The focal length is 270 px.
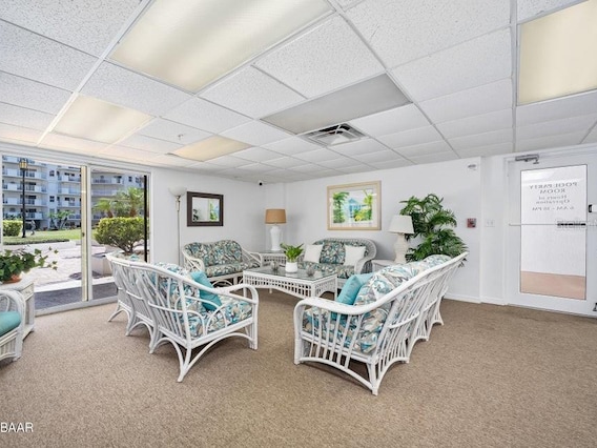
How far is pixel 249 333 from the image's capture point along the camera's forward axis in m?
2.66

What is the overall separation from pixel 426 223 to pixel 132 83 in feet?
13.8

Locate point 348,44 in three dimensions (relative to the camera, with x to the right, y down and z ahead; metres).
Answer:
(0.29, -1.05, 1.58)

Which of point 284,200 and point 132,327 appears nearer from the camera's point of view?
point 132,327

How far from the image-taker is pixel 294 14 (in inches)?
53.2

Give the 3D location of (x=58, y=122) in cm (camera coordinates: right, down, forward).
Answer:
(-242, -102, 256)

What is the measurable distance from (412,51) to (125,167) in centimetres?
436

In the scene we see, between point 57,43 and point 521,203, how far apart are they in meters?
5.46

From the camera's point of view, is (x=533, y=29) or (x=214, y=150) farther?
(x=214, y=150)

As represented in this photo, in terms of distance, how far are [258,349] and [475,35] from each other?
2.81 m

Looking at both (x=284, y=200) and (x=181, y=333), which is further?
(x=284, y=200)

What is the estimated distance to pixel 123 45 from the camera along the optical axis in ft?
5.00

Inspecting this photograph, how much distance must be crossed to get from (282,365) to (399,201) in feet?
12.0

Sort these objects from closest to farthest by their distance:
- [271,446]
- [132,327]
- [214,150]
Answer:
[271,446]
[132,327]
[214,150]

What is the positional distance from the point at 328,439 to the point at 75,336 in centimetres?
286

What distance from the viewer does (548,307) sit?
396cm

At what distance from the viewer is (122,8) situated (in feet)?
4.15

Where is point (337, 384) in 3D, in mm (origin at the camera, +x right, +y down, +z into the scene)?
(286, 1194, 2015)

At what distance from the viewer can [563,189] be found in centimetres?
390

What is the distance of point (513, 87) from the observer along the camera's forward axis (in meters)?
2.13

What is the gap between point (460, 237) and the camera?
4.45 metres

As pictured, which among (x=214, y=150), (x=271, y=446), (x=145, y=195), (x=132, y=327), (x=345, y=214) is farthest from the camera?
(x=345, y=214)

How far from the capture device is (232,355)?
2.39m
